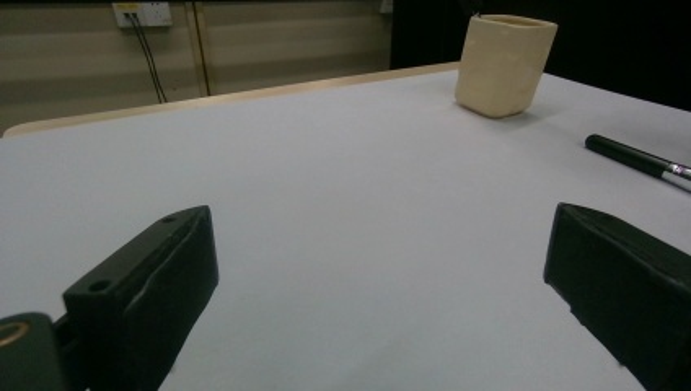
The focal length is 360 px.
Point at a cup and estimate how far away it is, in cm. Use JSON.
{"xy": [509, 39], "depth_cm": 39.4}
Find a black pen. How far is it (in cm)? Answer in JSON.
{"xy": [651, 165], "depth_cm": 34.1}
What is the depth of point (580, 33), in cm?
86.0
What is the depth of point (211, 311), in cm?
19.2
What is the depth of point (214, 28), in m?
1.383
